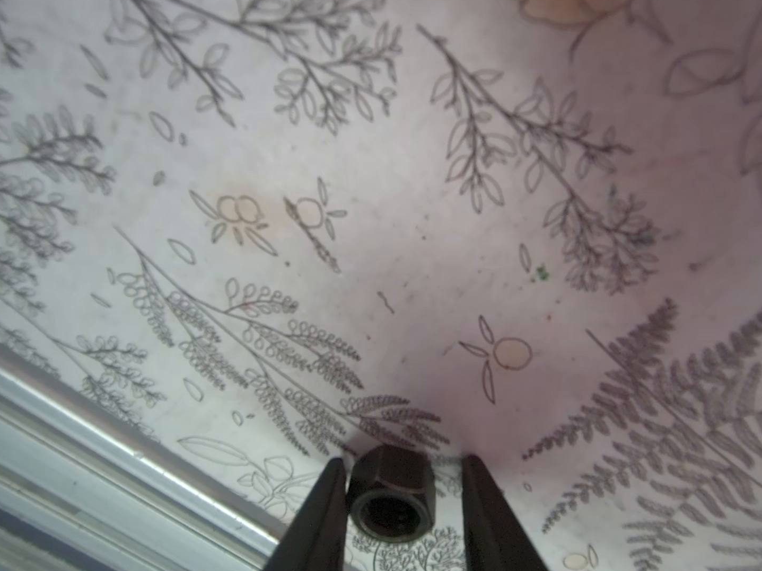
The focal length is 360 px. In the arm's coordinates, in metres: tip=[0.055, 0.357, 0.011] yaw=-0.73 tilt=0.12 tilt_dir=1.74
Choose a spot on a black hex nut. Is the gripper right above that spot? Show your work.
Black hex nut: at (390, 495)
Spot straight below the gripper: (406, 482)
Gap right in the picture ≈ -0.003 m
Gap up in the picture ≈ 0.002 m
Picture right, in the arm's axes = (cos(yaw), sin(yaw)) = (cos(-0.73), sin(-0.73)) = (0.745, -0.667)
Picture up, in the arm's axes = (-sin(yaw), cos(yaw)) = (0.667, 0.745)
Move = gap right * picture right + gap up * picture up = -0.003 * (0.745, -0.667) + 0.002 * (0.667, 0.745) = (-0.001, 0.003) m
New position = tip + move = (0.055, 0.357) + (-0.001, 0.003) = (0.054, 0.360) m
Length of the move = sqrt((-0.001)^2 + 0.003^2) = 0.003 m
Lined up (within 0.02 m)? 0.003 < 0.02, so yes
